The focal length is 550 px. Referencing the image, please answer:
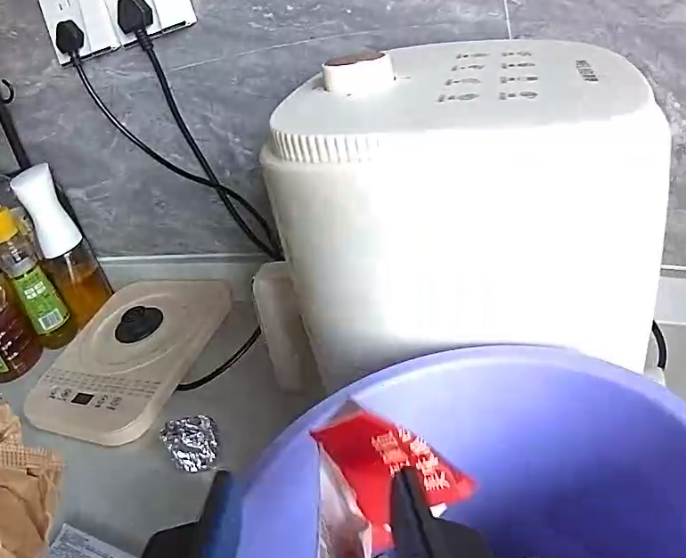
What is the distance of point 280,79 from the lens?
1.496ft

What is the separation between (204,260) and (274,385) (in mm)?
196

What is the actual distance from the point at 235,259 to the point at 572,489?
0.441 m

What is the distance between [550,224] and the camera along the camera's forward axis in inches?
8.15

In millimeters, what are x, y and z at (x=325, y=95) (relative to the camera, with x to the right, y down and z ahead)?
(-8, -97, 278)

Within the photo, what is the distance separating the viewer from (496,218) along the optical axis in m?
0.210

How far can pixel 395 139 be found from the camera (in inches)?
8.17

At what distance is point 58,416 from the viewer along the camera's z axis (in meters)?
0.458

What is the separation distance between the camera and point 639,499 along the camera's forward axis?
197 mm

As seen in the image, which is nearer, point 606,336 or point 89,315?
point 606,336

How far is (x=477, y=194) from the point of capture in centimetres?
20.7

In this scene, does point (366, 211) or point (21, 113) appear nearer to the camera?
point (366, 211)

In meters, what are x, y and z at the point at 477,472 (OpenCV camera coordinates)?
(0.064, 0.090, 0.242)

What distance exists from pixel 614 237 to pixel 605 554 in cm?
15.0

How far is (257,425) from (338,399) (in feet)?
0.796

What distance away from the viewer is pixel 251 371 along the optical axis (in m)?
0.502

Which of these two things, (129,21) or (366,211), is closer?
(366,211)

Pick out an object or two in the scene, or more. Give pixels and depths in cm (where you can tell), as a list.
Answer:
- glossy red wrapper (392, 455)
- bin (650, 444): 18.5 cm
